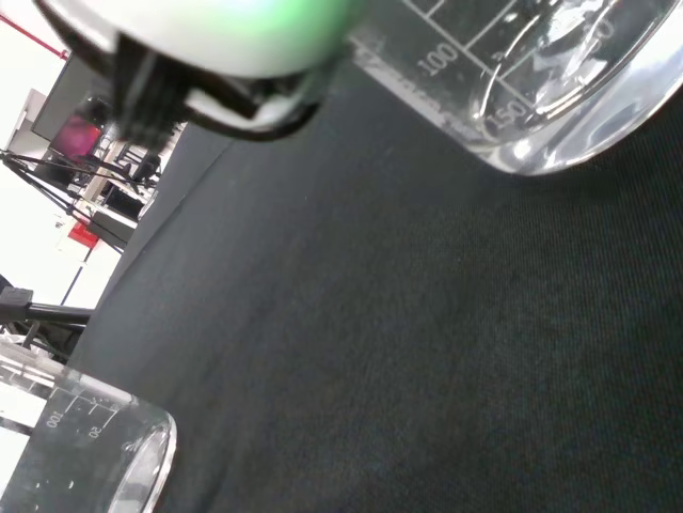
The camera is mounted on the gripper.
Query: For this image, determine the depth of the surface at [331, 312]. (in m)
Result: Approximately 0.191 m.
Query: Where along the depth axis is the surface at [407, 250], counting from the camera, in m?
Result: Somewhere near 0.171 m.
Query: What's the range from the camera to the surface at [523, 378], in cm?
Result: I'd say 11.2 cm.
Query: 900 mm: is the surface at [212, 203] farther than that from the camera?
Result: No.
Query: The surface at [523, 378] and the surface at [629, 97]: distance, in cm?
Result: That's roughly 5.1 cm.
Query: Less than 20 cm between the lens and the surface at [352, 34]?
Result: Yes.
